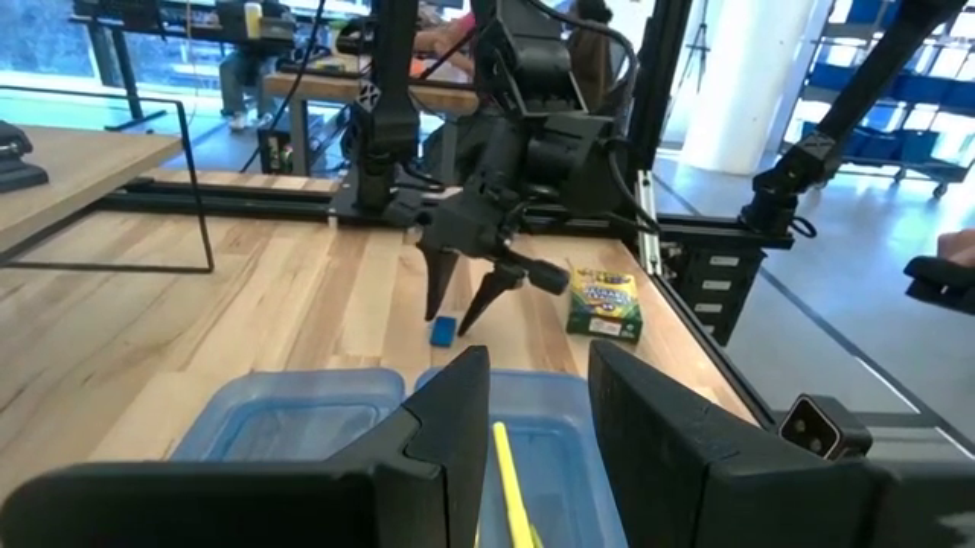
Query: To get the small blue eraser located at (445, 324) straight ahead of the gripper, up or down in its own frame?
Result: down
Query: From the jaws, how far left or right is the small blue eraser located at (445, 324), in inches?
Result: left 2 inches
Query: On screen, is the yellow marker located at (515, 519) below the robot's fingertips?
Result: yes
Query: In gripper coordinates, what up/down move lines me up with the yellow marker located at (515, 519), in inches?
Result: down 7 inches
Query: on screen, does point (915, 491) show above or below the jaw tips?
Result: below
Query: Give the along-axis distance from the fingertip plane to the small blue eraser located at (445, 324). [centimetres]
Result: approx. 35 centimetres
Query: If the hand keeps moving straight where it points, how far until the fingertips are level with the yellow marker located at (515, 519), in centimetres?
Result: approx. 14 centimetres
